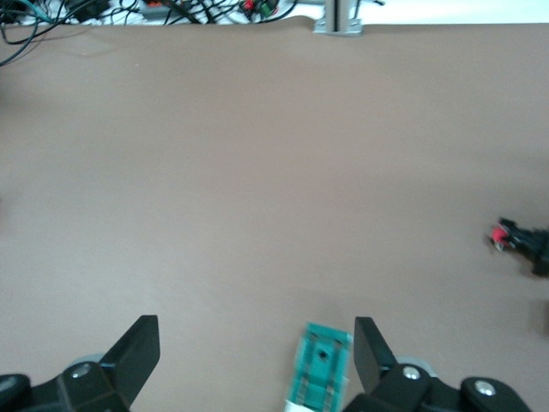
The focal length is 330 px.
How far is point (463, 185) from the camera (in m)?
0.394
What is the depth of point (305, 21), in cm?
60.4
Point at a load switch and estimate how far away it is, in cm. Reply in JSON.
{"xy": [322, 370], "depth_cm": 27.5}
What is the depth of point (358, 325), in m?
0.140
